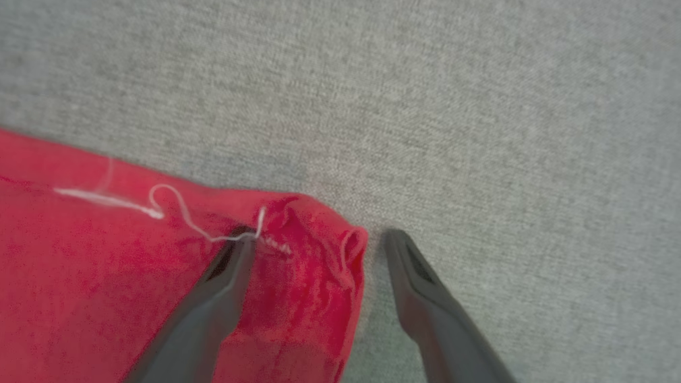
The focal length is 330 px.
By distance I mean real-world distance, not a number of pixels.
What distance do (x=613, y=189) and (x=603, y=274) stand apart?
3.0 cm

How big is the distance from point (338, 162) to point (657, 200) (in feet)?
0.388

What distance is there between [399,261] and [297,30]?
7.1 centimetres

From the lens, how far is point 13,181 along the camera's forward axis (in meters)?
0.076

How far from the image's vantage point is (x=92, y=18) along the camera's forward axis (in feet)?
0.274

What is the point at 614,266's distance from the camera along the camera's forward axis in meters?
0.121

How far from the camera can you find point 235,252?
0.085m

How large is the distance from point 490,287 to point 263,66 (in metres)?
0.098

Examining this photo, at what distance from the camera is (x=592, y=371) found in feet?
0.393

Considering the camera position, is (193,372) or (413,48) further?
(413,48)

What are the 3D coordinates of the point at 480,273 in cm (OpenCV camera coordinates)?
(4.4, 2.6, 10.9)

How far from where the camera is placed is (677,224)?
5.05 inches

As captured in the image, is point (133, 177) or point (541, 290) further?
point (541, 290)

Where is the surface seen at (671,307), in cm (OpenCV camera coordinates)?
(12.4, 4.3, 12.8)

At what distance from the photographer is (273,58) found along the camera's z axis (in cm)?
9.4

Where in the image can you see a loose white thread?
(189,223)

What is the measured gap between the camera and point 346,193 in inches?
3.90

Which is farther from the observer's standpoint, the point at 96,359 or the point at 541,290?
the point at 541,290
